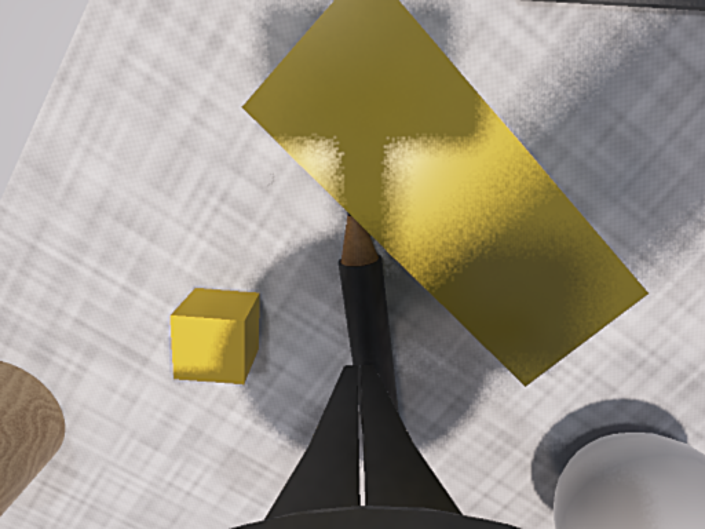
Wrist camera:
Check whether the distance from the camera to point 76,54 exceeds 2.5 inches. Yes or no?
yes
Which object has the greater depth, point 149,503 or point 665,263?
point 149,503
What's the camera depth reading for point 241,128?
about 5.2 inches
